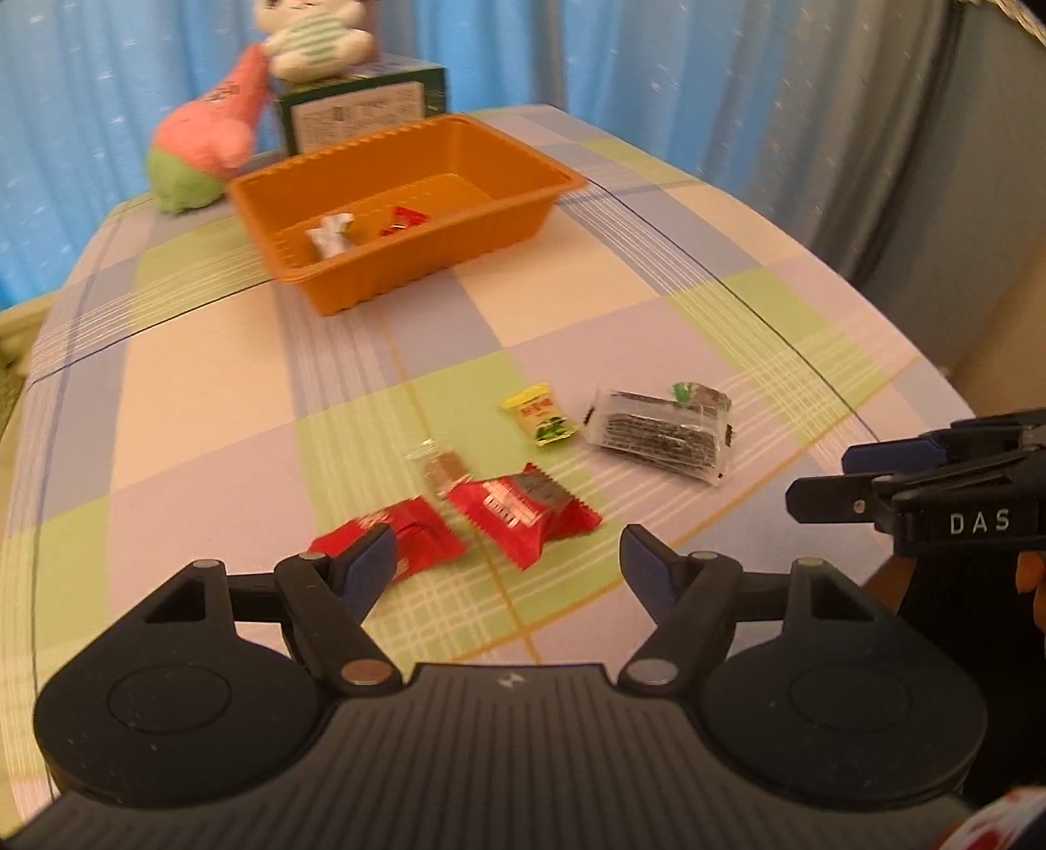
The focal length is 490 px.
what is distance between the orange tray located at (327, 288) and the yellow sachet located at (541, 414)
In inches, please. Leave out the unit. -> 7
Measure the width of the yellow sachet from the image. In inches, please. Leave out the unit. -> 1
